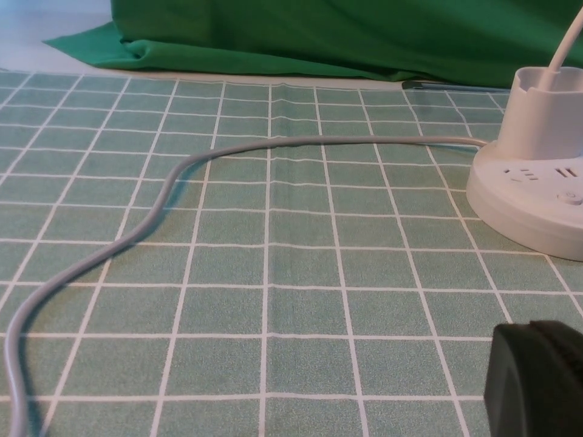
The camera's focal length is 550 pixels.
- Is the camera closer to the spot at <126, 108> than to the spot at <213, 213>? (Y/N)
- N.
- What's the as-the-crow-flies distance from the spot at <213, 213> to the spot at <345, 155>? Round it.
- Approximately 14 cm.
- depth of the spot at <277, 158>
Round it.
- Approximately 48 cm.
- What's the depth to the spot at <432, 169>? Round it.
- Approximately 47 cm.
